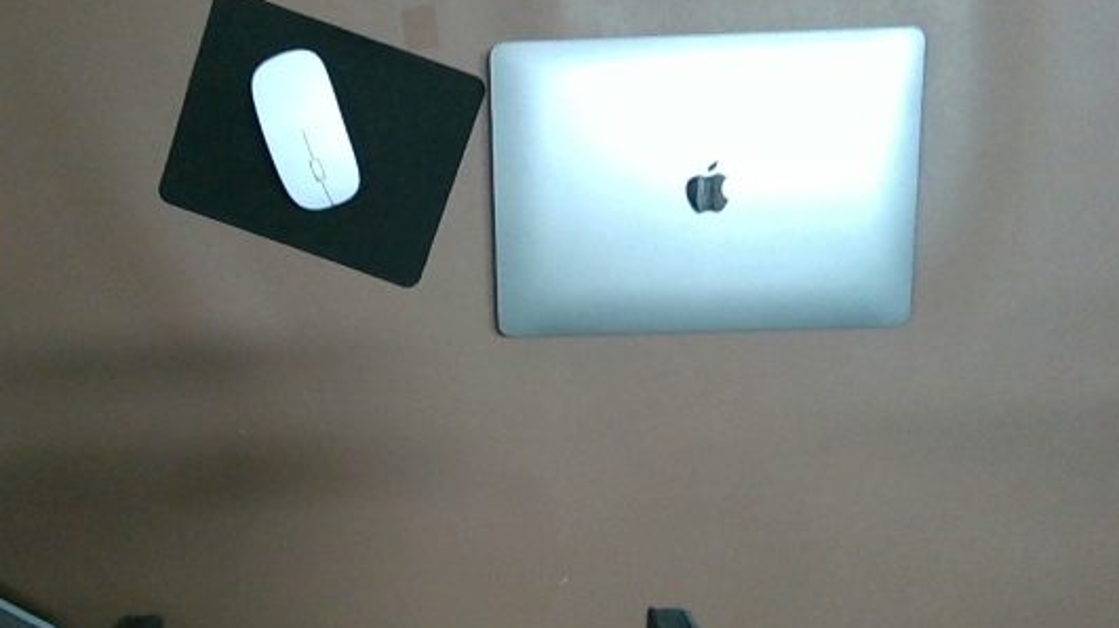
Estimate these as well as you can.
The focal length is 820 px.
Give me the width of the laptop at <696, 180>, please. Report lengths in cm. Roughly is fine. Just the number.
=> 21
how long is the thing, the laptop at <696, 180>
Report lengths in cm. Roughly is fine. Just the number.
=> 30
